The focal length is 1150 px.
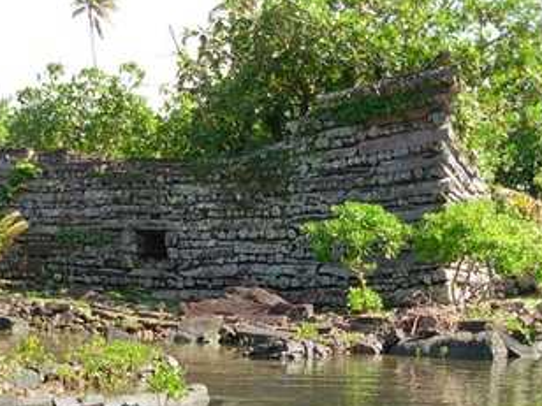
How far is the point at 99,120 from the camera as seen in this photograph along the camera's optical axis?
3472cm

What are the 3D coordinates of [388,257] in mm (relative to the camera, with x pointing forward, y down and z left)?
(18870, 895, -1918)

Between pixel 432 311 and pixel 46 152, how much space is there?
1110 cm

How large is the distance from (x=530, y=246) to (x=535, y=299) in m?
1.86

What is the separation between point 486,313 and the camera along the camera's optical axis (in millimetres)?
17788

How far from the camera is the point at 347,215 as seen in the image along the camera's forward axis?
18468 mm

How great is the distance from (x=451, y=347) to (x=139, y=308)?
6389mm

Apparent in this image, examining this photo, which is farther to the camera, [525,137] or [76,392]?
[525,137]

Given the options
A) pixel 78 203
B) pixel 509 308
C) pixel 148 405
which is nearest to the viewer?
pixel 148 405

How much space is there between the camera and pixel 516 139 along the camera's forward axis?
30.5m

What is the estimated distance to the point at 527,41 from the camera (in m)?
27.7

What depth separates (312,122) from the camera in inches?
856

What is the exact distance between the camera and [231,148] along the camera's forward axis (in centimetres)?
2587

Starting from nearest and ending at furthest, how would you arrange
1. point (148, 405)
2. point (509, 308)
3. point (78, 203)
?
1. point (148, 405)
2. point (509, 308)
3. point (78, 203)

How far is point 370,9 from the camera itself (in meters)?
25.6

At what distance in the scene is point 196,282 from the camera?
2266 centimetres

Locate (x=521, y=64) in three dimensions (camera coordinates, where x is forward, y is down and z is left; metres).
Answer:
(27.57, -3.32, -5.99)

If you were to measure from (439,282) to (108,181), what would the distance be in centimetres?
821

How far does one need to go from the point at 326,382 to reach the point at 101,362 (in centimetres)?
285

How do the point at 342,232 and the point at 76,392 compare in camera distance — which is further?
the point at 342,232

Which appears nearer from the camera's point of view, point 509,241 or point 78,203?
point 509,241

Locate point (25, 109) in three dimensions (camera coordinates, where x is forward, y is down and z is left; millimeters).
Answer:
(37130, -3029, 7972)

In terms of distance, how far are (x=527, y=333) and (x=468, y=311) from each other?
113 centimetres
